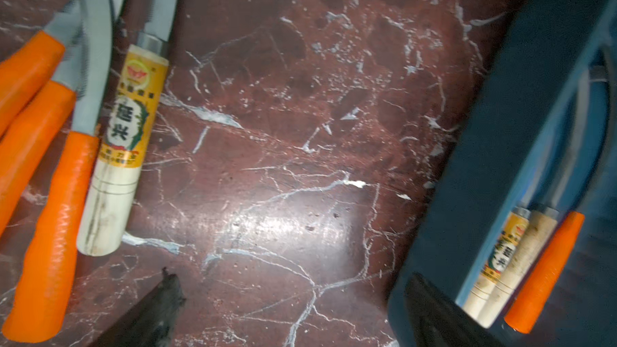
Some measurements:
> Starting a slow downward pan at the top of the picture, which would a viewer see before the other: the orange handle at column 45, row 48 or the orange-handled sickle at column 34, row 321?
The orange handle.
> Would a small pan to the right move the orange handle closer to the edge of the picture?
Yes.
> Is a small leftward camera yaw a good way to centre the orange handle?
Yes.
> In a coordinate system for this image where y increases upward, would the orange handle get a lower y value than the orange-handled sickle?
No.
